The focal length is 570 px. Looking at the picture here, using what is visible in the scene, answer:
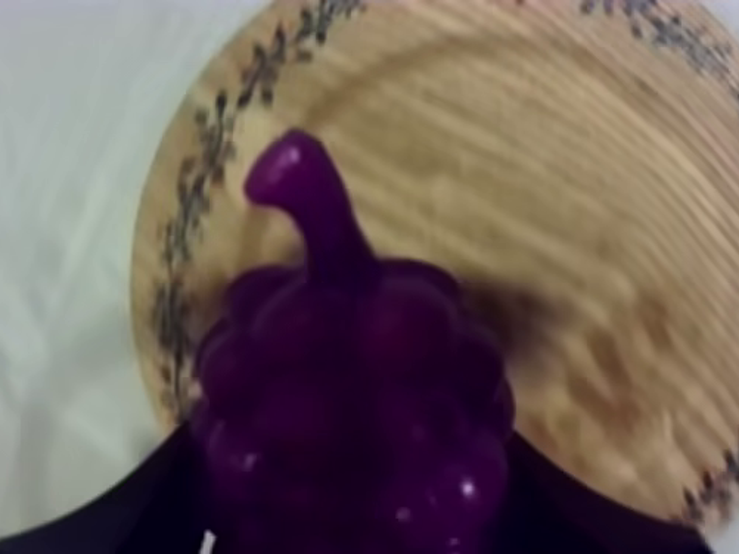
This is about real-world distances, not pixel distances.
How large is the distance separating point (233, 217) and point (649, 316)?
190mm

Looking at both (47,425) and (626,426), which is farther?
(47,425)

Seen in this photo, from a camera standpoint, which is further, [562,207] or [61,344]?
[61,344]

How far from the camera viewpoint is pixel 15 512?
0.970ft

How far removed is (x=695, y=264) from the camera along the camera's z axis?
0.22 meters

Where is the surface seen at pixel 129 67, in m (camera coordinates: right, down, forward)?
(-0.122, -0.109, 0.261)

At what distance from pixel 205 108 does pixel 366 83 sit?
0.07 metres

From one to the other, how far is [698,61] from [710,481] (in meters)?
0.19

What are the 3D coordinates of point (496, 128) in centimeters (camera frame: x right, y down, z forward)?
(5.4, -6.3, 23.4)

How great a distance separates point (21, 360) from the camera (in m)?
0.28

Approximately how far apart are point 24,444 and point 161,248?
0.17m

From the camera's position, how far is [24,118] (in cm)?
27.2

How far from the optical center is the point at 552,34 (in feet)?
0.74

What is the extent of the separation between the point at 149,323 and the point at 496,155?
0.18 meters

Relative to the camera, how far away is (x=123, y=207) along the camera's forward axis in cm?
26.6

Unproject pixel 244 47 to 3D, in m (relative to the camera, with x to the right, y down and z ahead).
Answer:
(-0.055, -0.103, 0.237)

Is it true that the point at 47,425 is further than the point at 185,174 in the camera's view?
Yes

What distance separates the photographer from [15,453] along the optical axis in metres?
0.29

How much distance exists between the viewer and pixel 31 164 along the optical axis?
27.3 cm

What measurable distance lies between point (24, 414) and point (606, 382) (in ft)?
1.03

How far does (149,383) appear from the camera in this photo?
26.9cm
